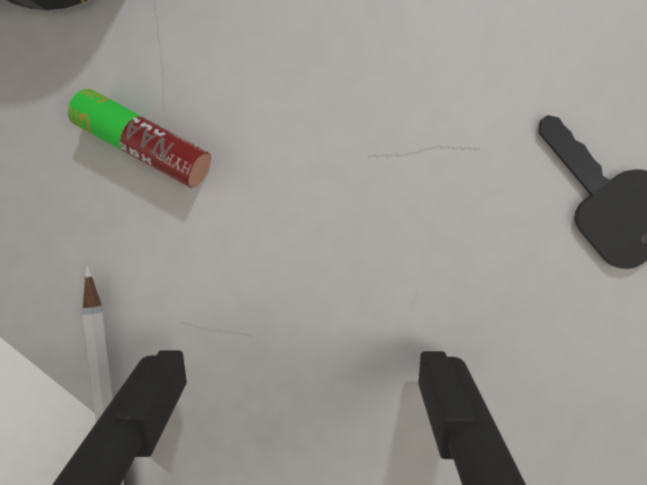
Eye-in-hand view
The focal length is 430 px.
(1) Break down the path from the hand to the key at pixel (607, 201) into its three gripper-frame parts.
Solution: 9.8 cm right, 5.4 cm up and 1.4 cm forward
(2) Vertical misalignment, gripper frame, to pixel (159, 192): how much and which way?
Solution: 5.1 cm up
(3) What move in the plane normal to the approach direction makes the tool tip face the battery at pixel (139, 137) head-on?
Solution: 5.6 cm left and 7.2 cm up
(4) Which way must you shift to be aligned with pixel (159, 192): left or right?
Solution: left
